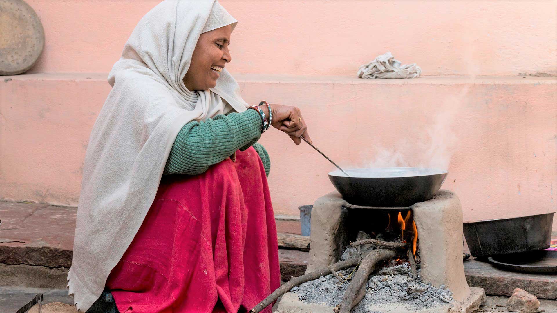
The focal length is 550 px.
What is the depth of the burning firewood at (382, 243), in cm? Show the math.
Edges: (353, 242), (408, 244)
Actual size: about 26.2 cm
Size in pixels = sqrt((408 - 353)^2 + (244 - 242)^2) = 55 px
Distance from the camera = focal length * actual size / size in pixels = 550 * 26.2 / 55 = 262.0 cm
